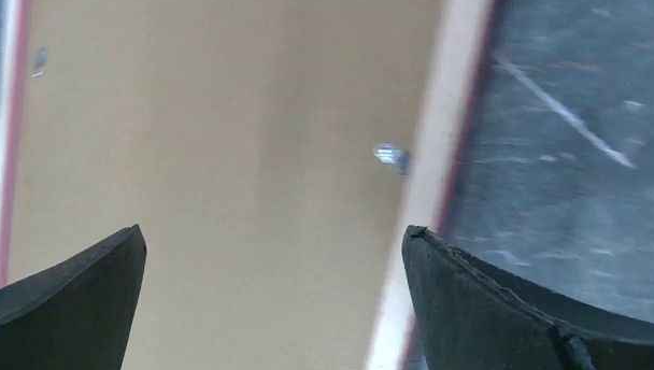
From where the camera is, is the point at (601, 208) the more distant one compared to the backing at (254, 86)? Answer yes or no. No.
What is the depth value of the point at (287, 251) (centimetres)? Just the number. 25.7
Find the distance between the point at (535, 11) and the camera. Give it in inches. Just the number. 8.0
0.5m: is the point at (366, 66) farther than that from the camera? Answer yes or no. No.
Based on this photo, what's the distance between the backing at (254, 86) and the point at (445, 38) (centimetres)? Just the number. 10.5
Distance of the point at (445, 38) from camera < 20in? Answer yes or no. Yes.
